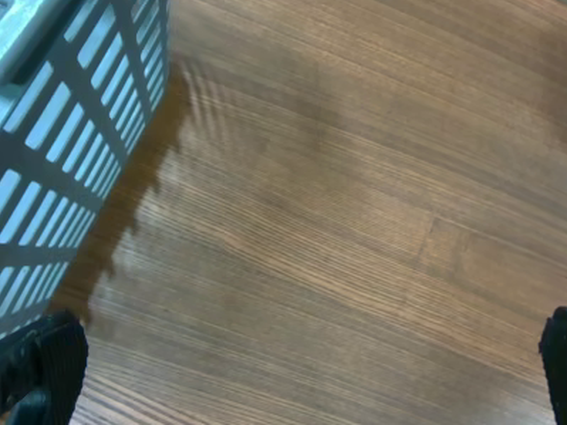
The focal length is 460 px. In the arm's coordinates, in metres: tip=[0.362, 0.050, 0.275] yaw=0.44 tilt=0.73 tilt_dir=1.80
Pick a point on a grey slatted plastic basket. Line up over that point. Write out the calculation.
Grey slatted plastic basket: pixel (23, 31)
Spot straight below the gripper: (248, 300)
Gap right in the image ~ -0.067 m
Gap up in the image ~ 0.066 m
Image right, in the arm's axes = (cos(yaw), sin(yaw)) = (cos(0.44), sin(0.44)) = (0.905, 0.426)
Image up, in the arm's axes = (-sin(yaw), cos(yaw)) = (-0.426, 0.905)
Move = gap right * image right + gap up * image up = -0.067 * (0.905, 0.426) + 0.066 * (-0.426, 0.905) = (-0.089, 0.031) m
New position = tip + move = (0.362, 0.050) + (-0.089, 0.031) = (0.273, 0.081) m
Length of the move = sqrt((-0.089)**2 + 0.031**2) = 0.094 m
Lined up before moving (within 0.02 m)? 0.094 >= 0.02, so no
